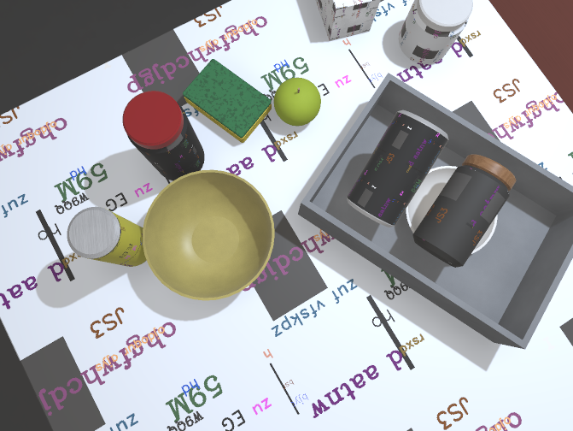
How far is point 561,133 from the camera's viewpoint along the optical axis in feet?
2.055

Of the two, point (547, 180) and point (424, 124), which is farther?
point (547, 180)

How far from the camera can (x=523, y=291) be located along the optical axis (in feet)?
1.848

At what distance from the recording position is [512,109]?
63.1 cm

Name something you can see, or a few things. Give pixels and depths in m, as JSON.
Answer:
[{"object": "jar", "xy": [435, 20], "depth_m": 0.548}, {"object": "can", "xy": [397, 168], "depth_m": 0.485}]

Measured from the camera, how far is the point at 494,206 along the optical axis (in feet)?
1.623

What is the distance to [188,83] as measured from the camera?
62.7 cm

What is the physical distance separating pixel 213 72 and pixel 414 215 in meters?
0.329

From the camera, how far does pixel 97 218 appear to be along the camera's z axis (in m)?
0.456

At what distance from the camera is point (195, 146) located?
1.770 ft

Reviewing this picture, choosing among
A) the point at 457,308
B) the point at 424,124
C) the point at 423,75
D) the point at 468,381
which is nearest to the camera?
the point at 424,124

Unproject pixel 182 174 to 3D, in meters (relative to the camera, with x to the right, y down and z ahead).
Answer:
(-0.132, -0.051, 0.568)

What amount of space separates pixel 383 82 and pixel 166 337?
0.417 meters

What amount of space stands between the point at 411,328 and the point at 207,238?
28.7 centimetres

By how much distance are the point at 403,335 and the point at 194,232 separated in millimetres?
300

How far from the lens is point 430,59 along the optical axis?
2.038ft

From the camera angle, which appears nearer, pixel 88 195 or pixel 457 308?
pixel 457 308

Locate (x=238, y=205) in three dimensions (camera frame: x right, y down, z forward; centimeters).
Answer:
(-6.2, -1.3, 58.2)
